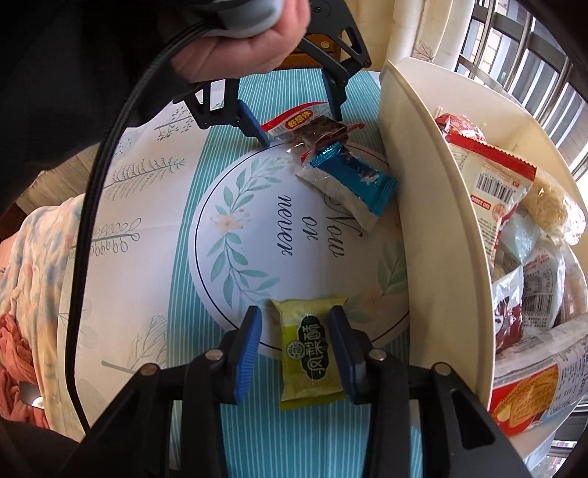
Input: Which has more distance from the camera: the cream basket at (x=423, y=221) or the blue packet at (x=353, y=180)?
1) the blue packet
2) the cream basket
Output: 1
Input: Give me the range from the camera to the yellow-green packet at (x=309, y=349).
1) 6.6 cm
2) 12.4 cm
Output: 2
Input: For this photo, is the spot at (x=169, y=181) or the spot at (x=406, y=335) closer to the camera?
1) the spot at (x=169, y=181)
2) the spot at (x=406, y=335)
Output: 2
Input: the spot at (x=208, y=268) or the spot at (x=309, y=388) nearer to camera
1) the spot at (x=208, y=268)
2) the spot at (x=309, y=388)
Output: 2
